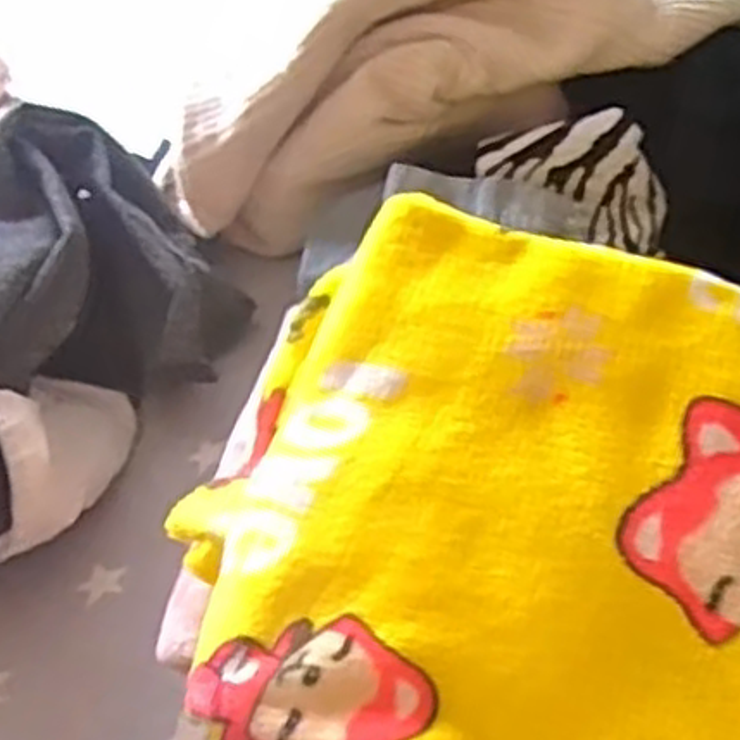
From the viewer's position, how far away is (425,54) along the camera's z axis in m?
0.765

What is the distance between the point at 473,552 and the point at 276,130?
0.434 meters

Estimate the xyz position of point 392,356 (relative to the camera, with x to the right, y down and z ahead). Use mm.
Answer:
(11, -7, 556)

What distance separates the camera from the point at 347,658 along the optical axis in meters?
0.470

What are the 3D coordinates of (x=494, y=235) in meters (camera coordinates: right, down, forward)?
(0.065, -0.071, 0.577)

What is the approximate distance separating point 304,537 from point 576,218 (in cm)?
32.5

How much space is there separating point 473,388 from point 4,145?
0.456 m

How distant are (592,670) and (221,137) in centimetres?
50.8

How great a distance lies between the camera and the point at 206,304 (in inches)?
32.56

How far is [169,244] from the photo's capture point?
0.829 metres

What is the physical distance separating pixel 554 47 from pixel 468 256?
261 mm

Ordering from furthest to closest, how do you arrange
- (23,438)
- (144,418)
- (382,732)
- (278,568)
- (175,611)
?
(144,418), (23,438), (175,611), (278,568), (382,732)

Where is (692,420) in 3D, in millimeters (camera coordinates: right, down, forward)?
(148, 23, 508)

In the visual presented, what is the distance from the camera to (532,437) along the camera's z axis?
1.697 ft

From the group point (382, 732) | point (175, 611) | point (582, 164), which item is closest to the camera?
point (382, 732)

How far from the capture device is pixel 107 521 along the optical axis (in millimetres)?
751

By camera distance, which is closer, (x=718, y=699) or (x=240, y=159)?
(x=718, y=699)

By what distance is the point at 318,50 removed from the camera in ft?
2.589

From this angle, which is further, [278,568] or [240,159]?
[240,159]

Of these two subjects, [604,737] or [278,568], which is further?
[278,568]

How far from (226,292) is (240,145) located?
0.111 meters

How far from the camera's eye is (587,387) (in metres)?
0.520

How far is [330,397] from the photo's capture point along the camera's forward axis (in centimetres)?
56.2
